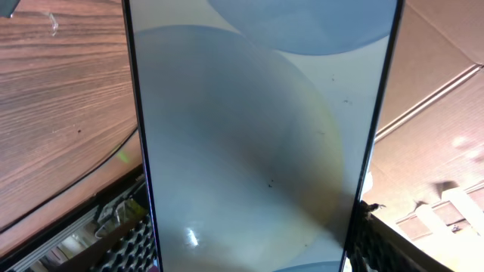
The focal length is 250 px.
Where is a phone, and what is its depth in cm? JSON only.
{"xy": [259, 71], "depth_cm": 6.9}
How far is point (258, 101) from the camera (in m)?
0.072
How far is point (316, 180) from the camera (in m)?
0.082
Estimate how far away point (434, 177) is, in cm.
79.8
